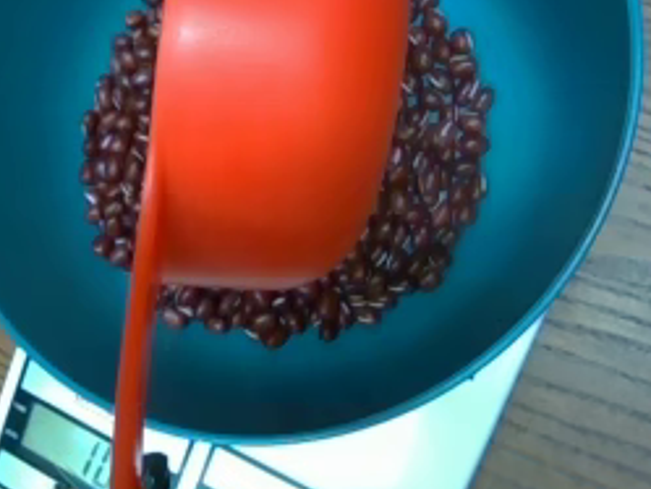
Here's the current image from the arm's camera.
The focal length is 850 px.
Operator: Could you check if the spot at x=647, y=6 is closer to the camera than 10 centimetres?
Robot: no
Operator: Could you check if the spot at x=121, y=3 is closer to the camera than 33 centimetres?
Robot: yes
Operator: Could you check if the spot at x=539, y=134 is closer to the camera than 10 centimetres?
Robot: no
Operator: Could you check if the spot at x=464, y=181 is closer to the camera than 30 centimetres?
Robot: yes
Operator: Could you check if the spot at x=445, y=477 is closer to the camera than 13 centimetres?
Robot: no
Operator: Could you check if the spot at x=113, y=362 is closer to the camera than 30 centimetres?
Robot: yes
